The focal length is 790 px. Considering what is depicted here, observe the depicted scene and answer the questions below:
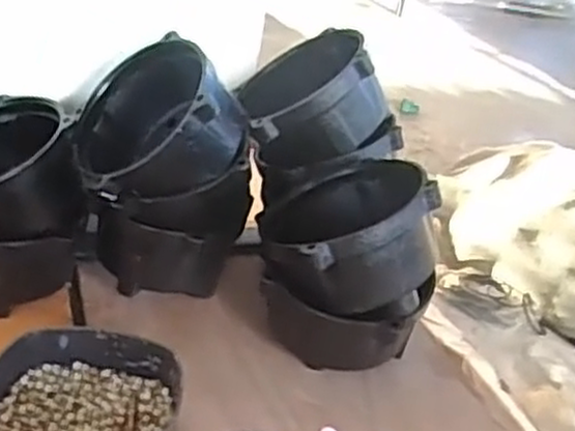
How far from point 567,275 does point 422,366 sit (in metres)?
1.045

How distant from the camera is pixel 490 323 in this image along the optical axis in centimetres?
149.1

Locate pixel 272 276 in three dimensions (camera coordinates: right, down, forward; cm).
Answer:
(-1.1, 4.4, 57.4)

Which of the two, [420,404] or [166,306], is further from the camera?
[166,306]

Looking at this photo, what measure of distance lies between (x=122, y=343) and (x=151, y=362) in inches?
0.95

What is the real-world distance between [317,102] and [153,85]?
0.463 ft

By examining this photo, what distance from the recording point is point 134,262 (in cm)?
63.3

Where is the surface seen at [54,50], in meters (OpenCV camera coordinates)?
(-0.271, -0.192, 0.906)

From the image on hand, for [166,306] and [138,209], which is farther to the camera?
[166,306]

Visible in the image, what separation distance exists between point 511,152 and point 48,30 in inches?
47.76

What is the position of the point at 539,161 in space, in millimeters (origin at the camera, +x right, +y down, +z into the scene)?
(554, -120, 1759)

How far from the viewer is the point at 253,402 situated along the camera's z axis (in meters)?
0.569

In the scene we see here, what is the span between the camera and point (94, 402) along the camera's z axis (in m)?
0.511

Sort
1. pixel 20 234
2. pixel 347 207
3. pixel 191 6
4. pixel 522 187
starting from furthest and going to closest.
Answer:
pixel 522 187, pixel 191 6, pixel 347 207, pixel 20 234

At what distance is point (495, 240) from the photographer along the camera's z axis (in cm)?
173.1

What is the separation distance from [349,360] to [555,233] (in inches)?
44.06

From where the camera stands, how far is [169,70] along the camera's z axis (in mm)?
656

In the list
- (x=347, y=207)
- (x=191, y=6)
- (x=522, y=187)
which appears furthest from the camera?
(x=522, y=187)

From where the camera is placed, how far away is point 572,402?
127.0 centimetres

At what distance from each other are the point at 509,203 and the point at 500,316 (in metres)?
0.324

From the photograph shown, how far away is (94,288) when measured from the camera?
66.9cm

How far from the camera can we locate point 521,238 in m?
1.678
